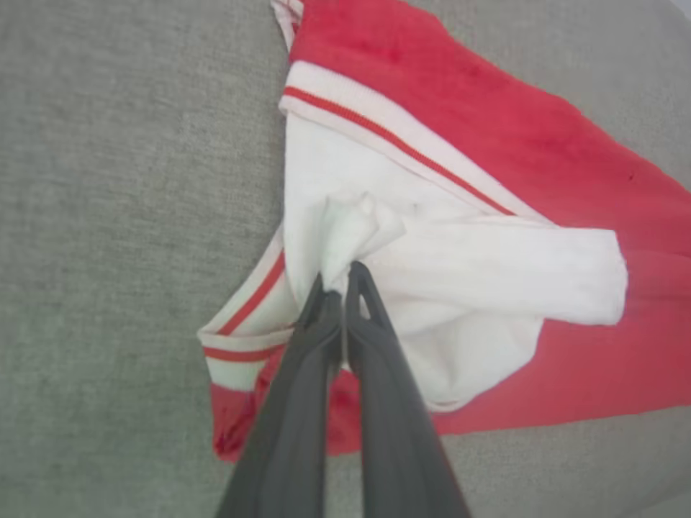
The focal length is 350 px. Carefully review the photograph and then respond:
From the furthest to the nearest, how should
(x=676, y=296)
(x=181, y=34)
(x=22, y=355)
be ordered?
(x=676, y=296), (x=181, y=34), (x=22, y=355)

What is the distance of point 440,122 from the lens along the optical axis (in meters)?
0.16

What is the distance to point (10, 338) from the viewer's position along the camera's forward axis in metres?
0.10

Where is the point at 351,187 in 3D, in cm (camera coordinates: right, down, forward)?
(0.2, -2.8, 13.9)

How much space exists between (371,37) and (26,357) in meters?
0.17

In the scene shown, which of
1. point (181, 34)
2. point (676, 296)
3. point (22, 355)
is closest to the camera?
point (22, 355)

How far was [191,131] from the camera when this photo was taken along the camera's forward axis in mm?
122

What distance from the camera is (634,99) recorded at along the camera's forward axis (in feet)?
0.75

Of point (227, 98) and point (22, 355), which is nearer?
point (22, 355)

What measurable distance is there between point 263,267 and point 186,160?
0.04m

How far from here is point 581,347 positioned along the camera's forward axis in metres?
0.18

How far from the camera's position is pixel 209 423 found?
0.12 metres

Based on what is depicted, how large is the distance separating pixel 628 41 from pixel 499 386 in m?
0.28

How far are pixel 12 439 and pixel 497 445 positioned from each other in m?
0.18

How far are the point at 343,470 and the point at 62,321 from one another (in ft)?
0.36

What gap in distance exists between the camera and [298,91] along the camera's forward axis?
0.14 m

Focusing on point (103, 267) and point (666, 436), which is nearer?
point (103, 267)

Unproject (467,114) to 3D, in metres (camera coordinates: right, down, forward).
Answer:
(0.059, -0.070, 0.165)

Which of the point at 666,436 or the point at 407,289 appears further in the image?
the point at 666,436

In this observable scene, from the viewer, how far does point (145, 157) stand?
0.12 meters

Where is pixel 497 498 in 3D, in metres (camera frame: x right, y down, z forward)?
(0.072, 0.115, 0.165)

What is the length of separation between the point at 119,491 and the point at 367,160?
0.14m

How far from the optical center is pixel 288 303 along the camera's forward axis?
125 millimetres
